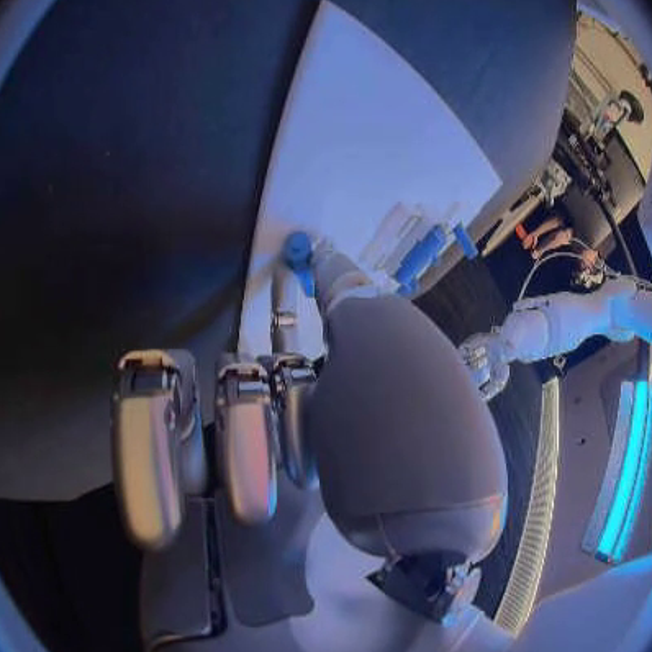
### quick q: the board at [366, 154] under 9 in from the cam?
Yes.

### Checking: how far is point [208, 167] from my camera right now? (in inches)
Around 2.6 in.

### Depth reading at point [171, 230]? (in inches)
Around 2.9 in.

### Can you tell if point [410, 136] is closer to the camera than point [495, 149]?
Yes.

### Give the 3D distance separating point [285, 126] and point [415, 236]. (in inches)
Around 5.7 in.

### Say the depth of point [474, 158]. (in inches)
Around 6.2 in.

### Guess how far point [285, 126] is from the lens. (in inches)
Around 2.7 in.

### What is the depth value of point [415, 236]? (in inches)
Around 7.1 in.

